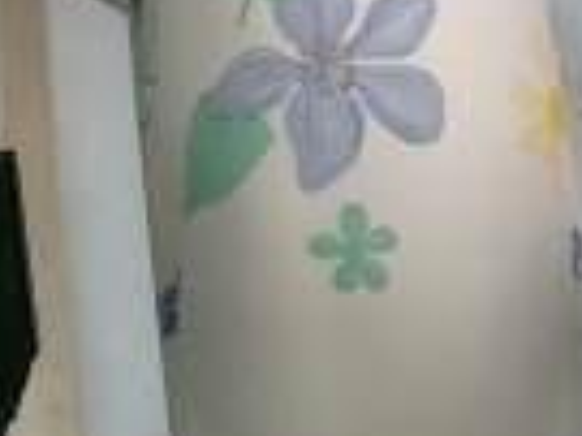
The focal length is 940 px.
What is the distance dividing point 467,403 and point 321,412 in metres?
0.015

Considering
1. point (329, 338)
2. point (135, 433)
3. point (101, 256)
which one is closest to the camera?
point (329, 338)

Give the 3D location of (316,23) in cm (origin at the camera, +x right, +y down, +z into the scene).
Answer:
(0.3, -2.1, 10.1)

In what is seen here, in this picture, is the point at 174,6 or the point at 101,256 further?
the point at 101,256

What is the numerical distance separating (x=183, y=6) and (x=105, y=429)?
0.124 meters

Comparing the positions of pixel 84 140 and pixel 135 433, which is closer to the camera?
pixel 135 433

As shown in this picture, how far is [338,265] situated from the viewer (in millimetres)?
97

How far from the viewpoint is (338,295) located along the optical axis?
0.317ft

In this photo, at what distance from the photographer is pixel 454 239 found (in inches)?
3.84

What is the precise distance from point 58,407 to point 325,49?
135 mm

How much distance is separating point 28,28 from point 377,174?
0.641ft

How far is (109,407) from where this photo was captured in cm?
20.8

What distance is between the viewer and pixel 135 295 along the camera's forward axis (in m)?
0.224

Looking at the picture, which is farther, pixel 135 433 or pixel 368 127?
pixel 135 433

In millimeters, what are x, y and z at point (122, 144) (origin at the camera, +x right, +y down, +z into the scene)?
(-44, -19, 247)

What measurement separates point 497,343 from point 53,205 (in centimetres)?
16.1

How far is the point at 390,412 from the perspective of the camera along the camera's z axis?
9.4 centimetres

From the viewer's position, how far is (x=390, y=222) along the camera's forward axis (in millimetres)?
97

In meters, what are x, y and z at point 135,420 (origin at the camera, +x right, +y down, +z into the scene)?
(-0.034, 0.045, 0.207)

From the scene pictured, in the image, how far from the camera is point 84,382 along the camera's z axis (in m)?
0.211

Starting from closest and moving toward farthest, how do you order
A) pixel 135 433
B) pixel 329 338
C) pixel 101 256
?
1. pixel 329 338
2. pixel 135 433
3. pixel 101 256

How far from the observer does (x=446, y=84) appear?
100mm
